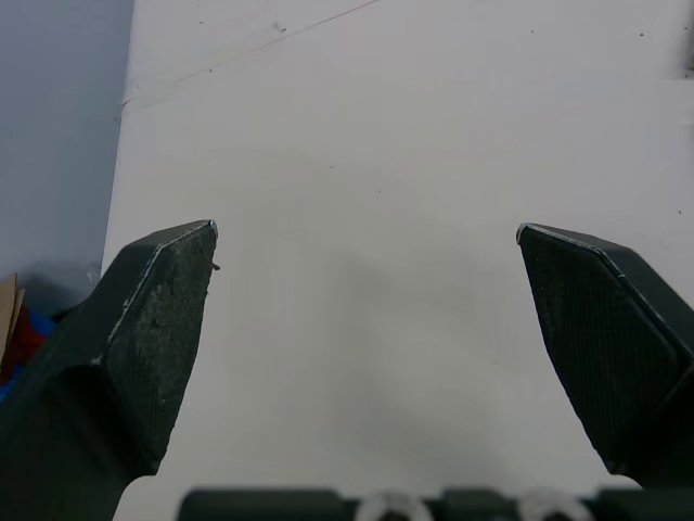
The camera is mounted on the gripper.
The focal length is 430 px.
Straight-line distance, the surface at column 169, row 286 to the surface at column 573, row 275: 72 millimetres.
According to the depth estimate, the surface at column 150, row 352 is 65 millimetres from the camera.
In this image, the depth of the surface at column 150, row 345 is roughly 65 millimetres.
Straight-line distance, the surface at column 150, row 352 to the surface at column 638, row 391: 74 millimetres.
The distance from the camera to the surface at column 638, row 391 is 63 millimetres.
